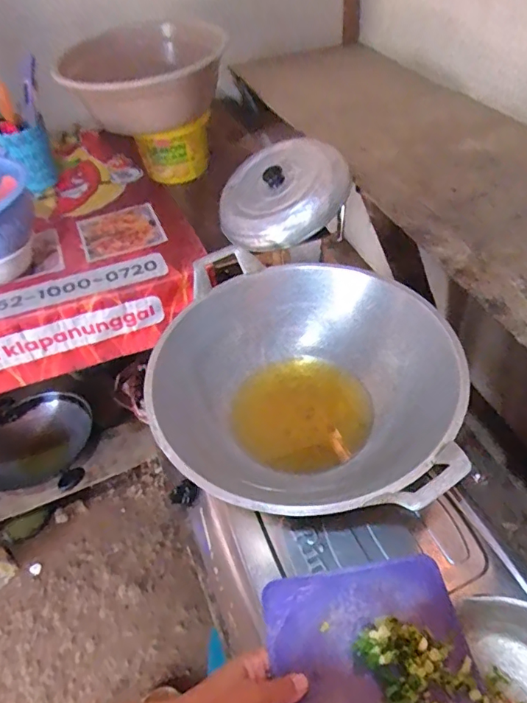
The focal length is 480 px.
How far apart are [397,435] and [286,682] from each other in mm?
321

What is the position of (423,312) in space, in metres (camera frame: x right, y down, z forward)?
(0.214, -0.053, 0.647)

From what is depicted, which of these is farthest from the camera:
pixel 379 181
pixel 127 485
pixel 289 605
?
pixel 127 485

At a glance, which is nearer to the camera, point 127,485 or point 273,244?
point 273,244

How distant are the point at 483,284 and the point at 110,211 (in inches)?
31.64

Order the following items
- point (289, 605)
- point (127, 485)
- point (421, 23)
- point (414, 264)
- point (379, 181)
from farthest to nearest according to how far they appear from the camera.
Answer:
point (127, 485) > point (421, 23) > point (414, 264) > point (379, 181) > point (289, 605)

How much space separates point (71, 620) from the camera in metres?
1.194

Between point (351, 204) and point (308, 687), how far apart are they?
5.637ft

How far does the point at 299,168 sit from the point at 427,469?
22.98 inches

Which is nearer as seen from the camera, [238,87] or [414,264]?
[414,264]

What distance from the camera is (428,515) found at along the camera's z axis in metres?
0.658

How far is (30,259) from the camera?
0.888 meters

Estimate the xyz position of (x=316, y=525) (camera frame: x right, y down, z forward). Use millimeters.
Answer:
(72, 238, 666)

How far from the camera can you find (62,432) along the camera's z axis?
139.0 cm

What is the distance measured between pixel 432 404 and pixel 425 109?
71.8 centimetres

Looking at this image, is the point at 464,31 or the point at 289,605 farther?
the point at 464,31

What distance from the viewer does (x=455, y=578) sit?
61.1 cm

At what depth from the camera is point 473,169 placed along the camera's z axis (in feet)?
2.756

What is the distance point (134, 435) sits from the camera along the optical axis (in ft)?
4.595

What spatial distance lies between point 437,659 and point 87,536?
1.125 metres

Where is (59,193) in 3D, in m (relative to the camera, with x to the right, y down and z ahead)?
(-0.477, -0.369, 1.133)

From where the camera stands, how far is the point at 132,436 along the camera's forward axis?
4.591 feet

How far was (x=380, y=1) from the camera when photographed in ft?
4.273
